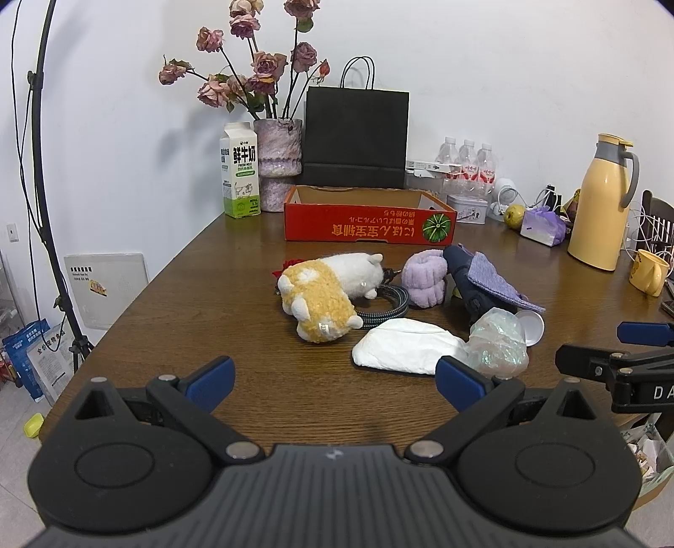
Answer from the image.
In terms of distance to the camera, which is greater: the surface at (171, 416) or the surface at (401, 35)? That's the surface at (401, 35).
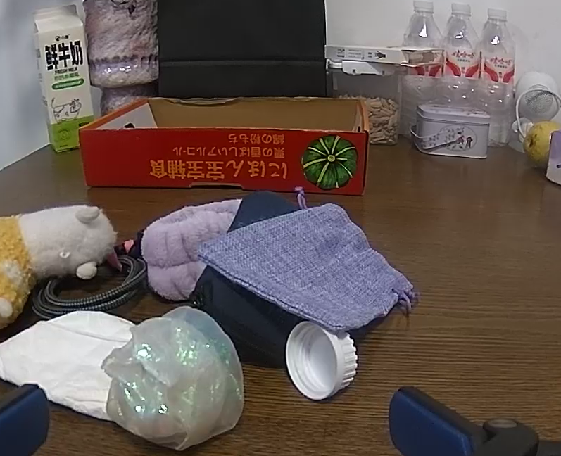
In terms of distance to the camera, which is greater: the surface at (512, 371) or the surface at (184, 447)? That's the surface at (512, 371).
